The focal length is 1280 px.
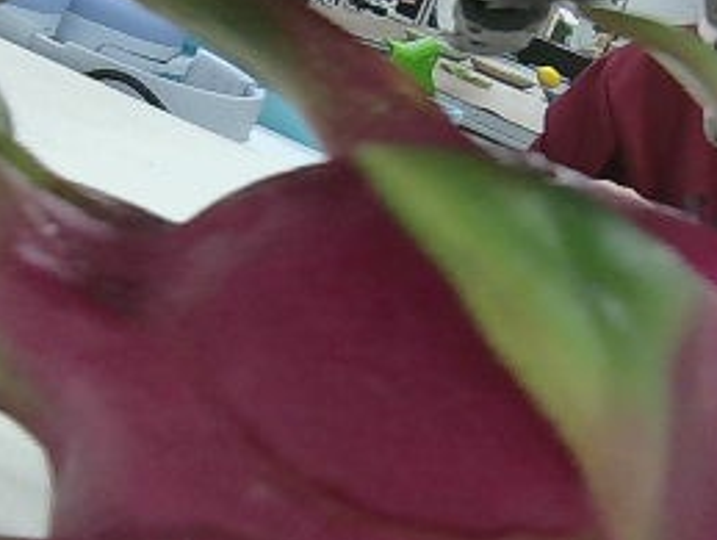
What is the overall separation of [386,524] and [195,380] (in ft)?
0.08

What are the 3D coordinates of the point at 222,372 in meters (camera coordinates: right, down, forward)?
(-0.013, 0.010, 0.125)

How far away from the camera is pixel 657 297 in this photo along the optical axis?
11.6 centimetres

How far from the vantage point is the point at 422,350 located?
0.12 meters

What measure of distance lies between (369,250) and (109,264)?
0.03 meters

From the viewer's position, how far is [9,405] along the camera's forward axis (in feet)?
0.45

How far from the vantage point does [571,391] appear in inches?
4.42

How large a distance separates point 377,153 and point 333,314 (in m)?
0.02

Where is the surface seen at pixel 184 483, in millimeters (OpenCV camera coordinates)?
(-17, 20, 122)

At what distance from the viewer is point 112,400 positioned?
0.416 ft

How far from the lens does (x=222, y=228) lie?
0.13 m

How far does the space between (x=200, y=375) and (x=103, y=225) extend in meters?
0.02

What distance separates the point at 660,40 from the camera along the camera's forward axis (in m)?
0.14

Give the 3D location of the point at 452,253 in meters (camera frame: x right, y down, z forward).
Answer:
(0.009, -0.002, 0.116)

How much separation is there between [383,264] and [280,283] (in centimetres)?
1.0

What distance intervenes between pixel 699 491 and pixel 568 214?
1.10 inches

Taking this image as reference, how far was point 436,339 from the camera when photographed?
0.12 meters

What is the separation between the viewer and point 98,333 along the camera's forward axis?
0.424ft
